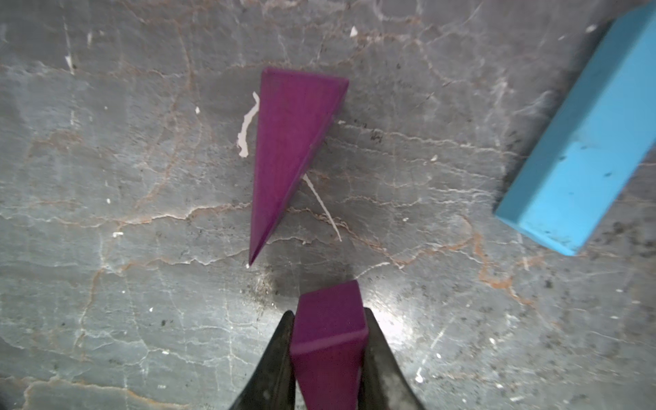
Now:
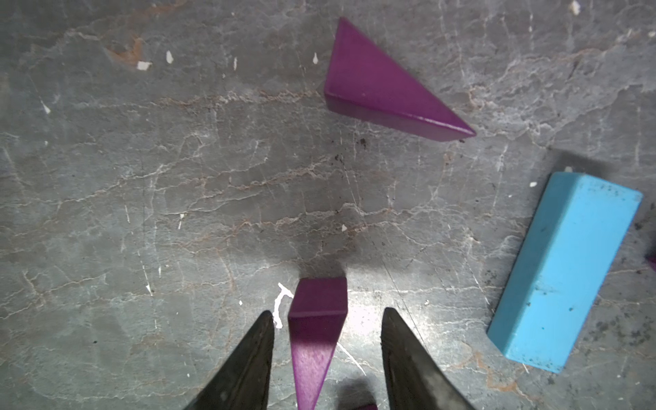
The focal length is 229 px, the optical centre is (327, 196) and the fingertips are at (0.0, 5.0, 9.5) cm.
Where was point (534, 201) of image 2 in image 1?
[586, 50]
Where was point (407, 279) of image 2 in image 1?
[417, 122]
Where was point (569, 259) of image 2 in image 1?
[622, 108]
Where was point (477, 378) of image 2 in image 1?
[470, 267]
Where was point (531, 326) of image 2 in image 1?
[558, 189]
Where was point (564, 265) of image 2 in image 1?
[615, 114]
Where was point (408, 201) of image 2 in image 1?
[442, 16]
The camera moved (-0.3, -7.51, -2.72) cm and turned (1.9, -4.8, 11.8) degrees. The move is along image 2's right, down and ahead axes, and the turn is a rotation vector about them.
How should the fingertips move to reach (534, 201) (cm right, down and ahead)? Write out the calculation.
Match in image 1: (586, 50)
Lens distortion: small
Corrected for the turn = (586, 50) rotated by (-1.9, 4.8, -11.8) degrees = (587, -8)
Shift in y = -8 - 201 = -209 px
Pixels from centre = -8 - 196 = -204 px
Depth = (focal length * move down - pixels from centre * move ahead) / shift = (229 * (-7.51) - (-204) * (-2.72)) / (-209) = (-1719.79 - 554.88) / (-209) = -2274.67 / (-209) = 10.9 cm
Right of the camera = (x - centre x) * depth / focal length = (534 - 327) * 10.9 / 229 = 9.9 cm
Down from the camera = (y - centre y) * depth / focal length = (201 - 196) * 10.9 / 229 = 0.2 cm
From the fingertips = (right, down, depth) - fingertips = (9.9, 0.2, 10.9) - (0.0, 5.0, 9.5) = (9.9, -4.8, 1.4) cm
If I closed now, would that point be between the fingertips? no
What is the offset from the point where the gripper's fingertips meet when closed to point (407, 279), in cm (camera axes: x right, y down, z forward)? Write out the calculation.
Match in image 1: (417, 122)
Lens distortion: small
Corrected for the turn = (417, 122) rotated by (-1.9, 4.8, -11.8) degrees = (422, 109)
Shift in y = 109 - 279 = -170 px
Pixels from centre = 109 - 196 = -87 px
Depth = (focal length * move down - pixels from centre * move ahead) / shift = (229 * (-7.51) - (-87) * (-2.72)) / (-170) = (-1719.79 - 236.64) / (-170) = -1956.43 / (-170) = 11.5 cm
Right of the camera ~ 4.0 cm
Down from the camera ~ 3.9 cm
From the fingertips = (right, down, depth) - fingertips = (4.0, 3.9, 11.5) - (0.0, 5.0, 9.5) = (4.0, -1.1, 2.0) cm
If I closed now, would that point be between the fingertips? no
